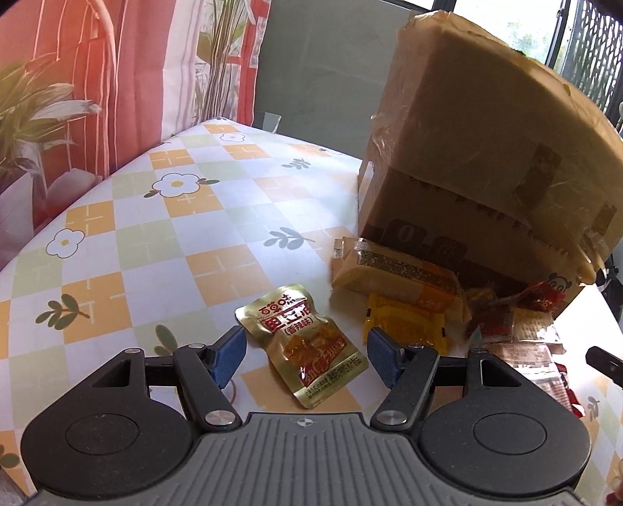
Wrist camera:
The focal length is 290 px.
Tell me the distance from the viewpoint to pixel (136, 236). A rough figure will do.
Looks like 23 centimetres.

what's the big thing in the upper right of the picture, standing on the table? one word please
box

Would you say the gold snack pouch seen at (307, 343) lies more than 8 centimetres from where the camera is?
Yes

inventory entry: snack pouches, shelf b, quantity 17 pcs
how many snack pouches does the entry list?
the entry lists 17 pcs of snack pouches.

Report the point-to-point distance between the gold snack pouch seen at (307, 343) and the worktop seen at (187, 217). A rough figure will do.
approx 17 centimetres

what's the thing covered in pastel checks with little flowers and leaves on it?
a tablecloth

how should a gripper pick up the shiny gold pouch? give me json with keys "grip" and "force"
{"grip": "pinch it across the narrow sides", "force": "gentle, so the pouch doesn't burst"}

